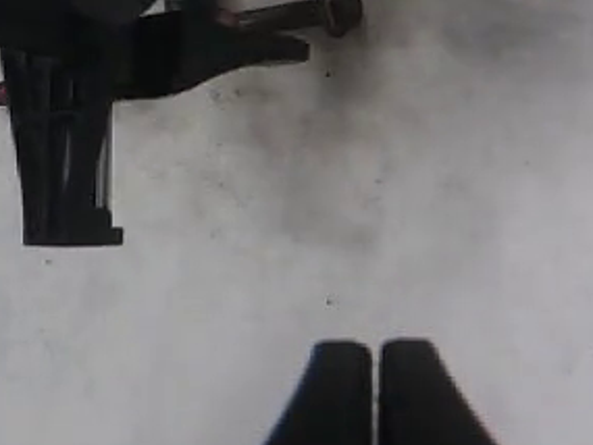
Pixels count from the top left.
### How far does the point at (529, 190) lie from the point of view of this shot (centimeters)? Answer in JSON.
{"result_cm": 32.4}

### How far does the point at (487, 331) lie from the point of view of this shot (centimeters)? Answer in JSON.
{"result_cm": 32.8}

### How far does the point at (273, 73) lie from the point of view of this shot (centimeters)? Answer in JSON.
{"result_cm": 36.9}

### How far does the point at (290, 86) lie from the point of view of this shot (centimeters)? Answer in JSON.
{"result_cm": 36.5}

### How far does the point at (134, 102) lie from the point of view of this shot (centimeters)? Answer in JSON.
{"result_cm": 39.5}

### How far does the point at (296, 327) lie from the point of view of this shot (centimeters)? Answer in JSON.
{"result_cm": 36.0}

